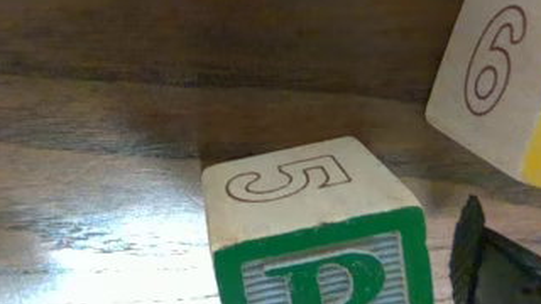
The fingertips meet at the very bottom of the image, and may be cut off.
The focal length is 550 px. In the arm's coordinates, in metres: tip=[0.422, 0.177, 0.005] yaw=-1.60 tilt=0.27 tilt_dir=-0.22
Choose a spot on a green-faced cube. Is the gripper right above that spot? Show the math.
Green-faced cube: pixel (315, 215)
Going straight down, the gripper lands at: (202, 259)
Error right in the image ≈ 0.014 m
Error up in the image ≈ 0.020 m
Image right, in the arm's axes = (cos(yaw), sin(yaw)) = (cos(-1.60), sin(-1.60)) = (-0.029, -1.000)
Image up, in the arm's axes = (-sin(yaw), cos(yaw)) = (1.000, -0.029)
Move = error right * image right + error up * image up = 0.014 * (-0.029, -1.000) + 0.020 * (1.000, -0.029) = (0.020, -0.015) m
Goal = tip + move = (0.422, 0.177) + (0.020, -0.015) = (0.442, 0.162) m
Length of the move = sqrt(0.020^2 + (-0.015)^2) = 0.025 m
Lined up (within 0.02 m)? 0.025 >= 0.02, so no
